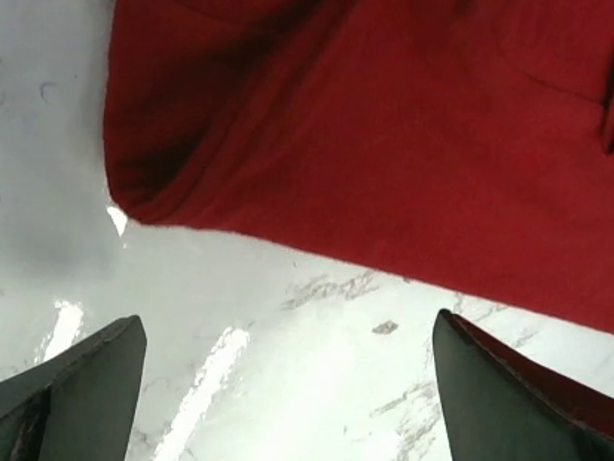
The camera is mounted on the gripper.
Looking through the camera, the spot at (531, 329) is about 11 inches away.
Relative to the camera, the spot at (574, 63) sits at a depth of 7 inches.
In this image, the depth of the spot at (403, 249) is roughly 8 inches.
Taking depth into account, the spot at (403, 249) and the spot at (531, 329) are 4 inches apart.
